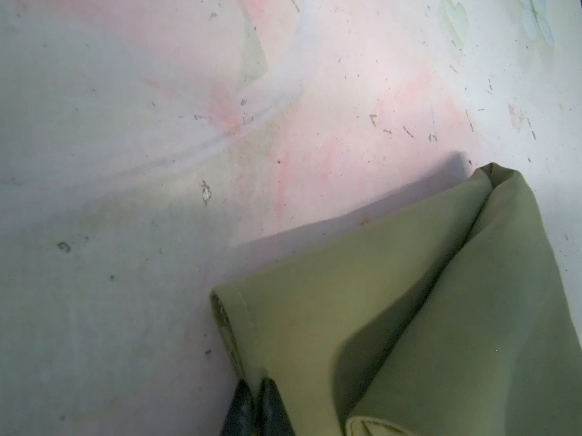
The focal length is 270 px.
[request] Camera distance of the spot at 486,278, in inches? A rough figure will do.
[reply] From the viewpoint of this photo, the spot at 486,278 is 6 in away.
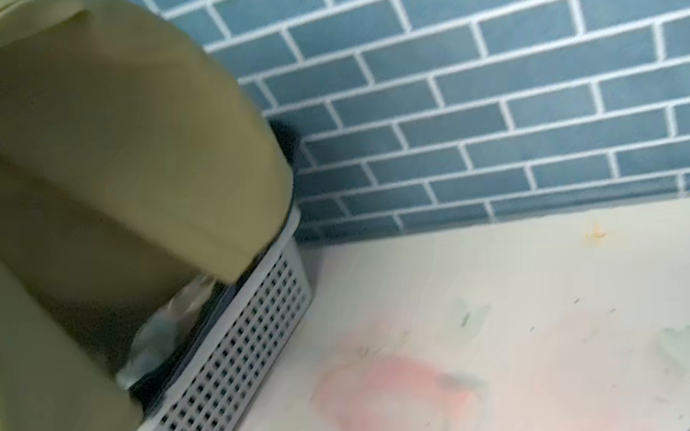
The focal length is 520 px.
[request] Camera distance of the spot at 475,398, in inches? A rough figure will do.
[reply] From the viewpoint of this photo, the spot at 475,398 is 17 in away.
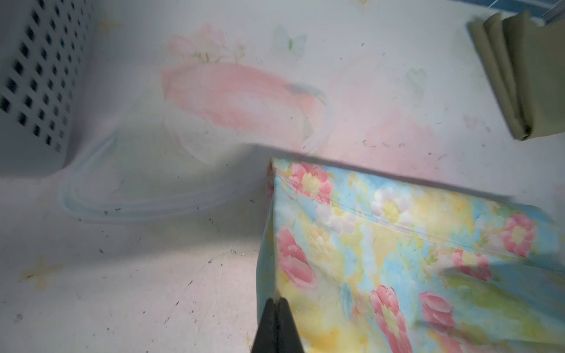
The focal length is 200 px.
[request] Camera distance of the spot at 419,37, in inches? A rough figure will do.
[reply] From the viewpoint of this photo, the spot at 419,37 is 12 in away.
